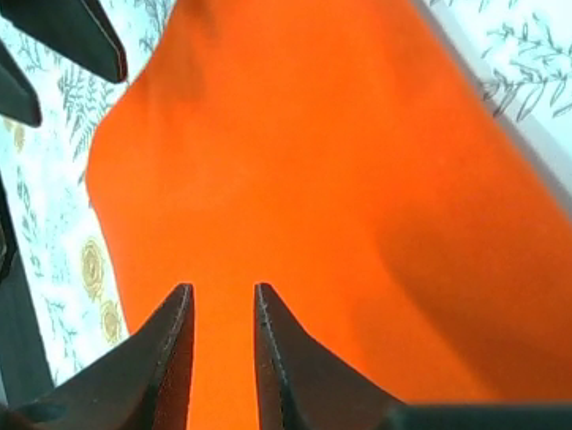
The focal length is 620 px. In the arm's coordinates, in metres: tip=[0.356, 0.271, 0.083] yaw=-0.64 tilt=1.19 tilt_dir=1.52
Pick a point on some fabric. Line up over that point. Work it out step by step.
Fabric: at (302, 144)
Going straight down, the gripper lands at: (392, 281)
Gap right in the image ≈ -0.036 m
Gap up in the image ≈ 0.044 m
Image right, in the arm's axes = (cos(yaw), sin(yaw)) = (cos(-0.64), sin(-0.64)) = (0.802, -0.597)
Image up, in the arm's axes = (-sin(yaw), cos(yaw)) = (0.597, 0.802)
Move = gap right × image right + gap up × image up = -0.036 × (0.802, -0.597) + 0.044 × (0.597, 0.802) = (-0.003, 0.057) m
New position = tip + move = (0.356, 0.271) + (-0.003, 0.057) = (0.353, 0.328) m
Distance to move = √((-0.003)² + 0.057²) = 0.057 m
Lined up to begin with (within 0.02 m)? 0.057 ≥ 0.02, so no
